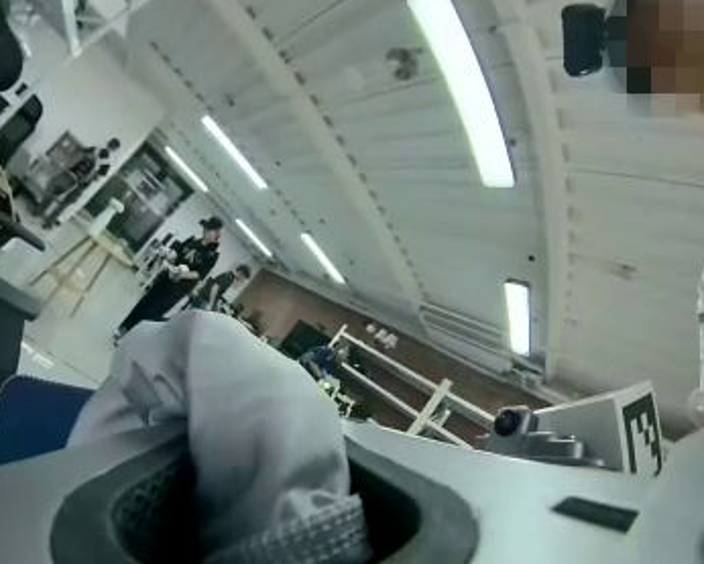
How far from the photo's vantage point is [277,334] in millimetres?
4509

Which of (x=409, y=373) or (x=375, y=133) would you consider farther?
(x=409, y=373)

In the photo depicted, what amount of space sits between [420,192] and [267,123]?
1.902 metres

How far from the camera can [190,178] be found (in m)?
4.013

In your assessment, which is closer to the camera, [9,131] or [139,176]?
[9,131]

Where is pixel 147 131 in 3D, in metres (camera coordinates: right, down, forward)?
(-3.004, -2.365, 3.681)

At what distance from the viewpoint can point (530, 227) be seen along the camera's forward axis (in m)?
2.444

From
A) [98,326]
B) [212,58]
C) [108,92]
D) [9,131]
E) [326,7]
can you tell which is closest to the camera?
[9,131]

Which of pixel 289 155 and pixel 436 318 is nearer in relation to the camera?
pixel 289 155

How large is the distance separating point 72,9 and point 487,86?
1.917m

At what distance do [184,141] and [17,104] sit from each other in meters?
3.313

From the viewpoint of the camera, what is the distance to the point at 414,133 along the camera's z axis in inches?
93.89

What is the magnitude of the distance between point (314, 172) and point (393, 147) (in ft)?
4.148

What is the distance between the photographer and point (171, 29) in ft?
8.033

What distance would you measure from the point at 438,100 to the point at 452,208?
1070 millimetres

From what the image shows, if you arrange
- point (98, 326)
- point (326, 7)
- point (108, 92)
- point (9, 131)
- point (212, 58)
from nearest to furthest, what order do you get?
point (9, 131) < point (326, 7) < point (98, 326) < point (212, 58) < point (108, 92)

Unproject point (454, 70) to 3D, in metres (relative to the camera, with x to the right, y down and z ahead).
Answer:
(0.570, -1.032, 1.397)

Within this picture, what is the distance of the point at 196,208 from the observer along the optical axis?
3980 mm

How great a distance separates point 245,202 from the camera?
422.9 centimetres

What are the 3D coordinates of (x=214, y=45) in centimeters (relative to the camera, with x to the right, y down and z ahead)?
(-126.9, -248.8, 247.0)

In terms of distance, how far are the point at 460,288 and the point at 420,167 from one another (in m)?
1.750

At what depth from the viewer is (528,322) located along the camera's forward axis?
111.38 inches

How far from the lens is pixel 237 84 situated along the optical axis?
9.497ft
